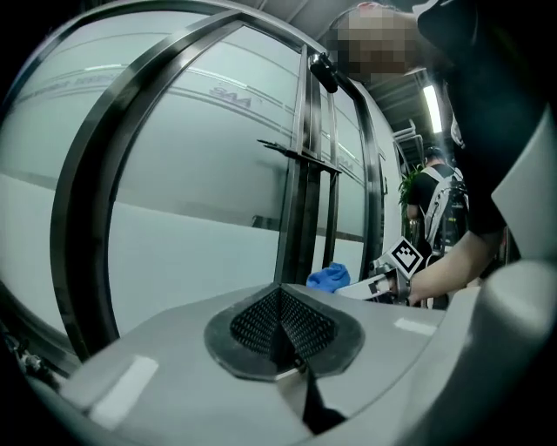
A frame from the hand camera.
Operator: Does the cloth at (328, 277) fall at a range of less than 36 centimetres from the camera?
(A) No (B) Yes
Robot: (B)
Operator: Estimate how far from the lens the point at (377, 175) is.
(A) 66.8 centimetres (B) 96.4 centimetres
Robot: (B)
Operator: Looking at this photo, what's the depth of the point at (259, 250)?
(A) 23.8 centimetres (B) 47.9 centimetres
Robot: (B)
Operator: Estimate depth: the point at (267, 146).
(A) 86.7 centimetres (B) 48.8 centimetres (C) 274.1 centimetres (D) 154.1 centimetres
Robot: (B)
